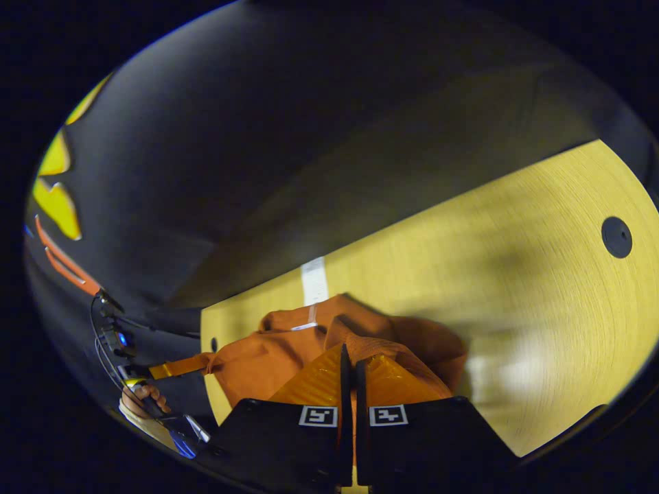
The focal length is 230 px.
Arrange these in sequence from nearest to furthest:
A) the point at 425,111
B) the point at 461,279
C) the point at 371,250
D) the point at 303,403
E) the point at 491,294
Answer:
the point at 303,403, the point at 425,111, the point at 491,294, the point at 461,279, the point at 371,250

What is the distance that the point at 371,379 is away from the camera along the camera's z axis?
9.0cm

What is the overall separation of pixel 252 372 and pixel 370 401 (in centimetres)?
35.7

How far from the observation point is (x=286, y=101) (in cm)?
8.7

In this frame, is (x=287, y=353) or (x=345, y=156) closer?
(x=345, y=156)

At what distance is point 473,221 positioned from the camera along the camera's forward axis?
21.8 centimetres

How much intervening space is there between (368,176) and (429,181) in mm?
71

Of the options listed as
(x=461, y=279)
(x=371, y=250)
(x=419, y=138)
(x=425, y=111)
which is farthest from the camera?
(x=371, y=250)

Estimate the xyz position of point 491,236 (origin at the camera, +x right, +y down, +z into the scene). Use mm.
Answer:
(179, -15, 198)

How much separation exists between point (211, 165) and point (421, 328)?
246mm

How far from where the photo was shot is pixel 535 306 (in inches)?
5.38

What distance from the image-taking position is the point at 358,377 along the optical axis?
0.09 m

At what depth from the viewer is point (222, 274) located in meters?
0.31

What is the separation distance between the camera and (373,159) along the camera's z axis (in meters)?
0.15

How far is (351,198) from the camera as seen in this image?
0.650ft

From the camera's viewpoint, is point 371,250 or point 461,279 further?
point 371,250

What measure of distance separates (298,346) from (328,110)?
32.7cm

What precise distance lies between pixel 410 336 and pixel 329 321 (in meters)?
0.12

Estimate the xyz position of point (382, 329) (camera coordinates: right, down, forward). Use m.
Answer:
(0.057, 0.105, 0.225)

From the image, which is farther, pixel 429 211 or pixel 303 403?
pixel 429 211

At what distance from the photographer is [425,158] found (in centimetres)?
15.6

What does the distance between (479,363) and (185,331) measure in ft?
3.35

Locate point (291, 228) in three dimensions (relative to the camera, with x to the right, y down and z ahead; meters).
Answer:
(-0.040, -0.022, 0.227)
